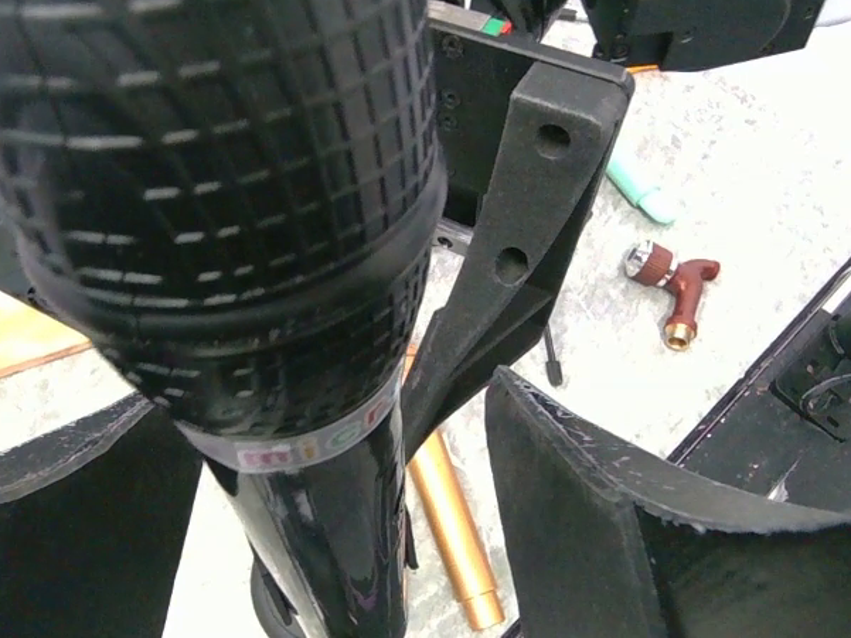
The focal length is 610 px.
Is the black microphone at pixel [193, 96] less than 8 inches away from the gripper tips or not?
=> yes
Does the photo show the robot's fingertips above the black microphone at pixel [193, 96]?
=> no
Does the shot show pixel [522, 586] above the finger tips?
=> no
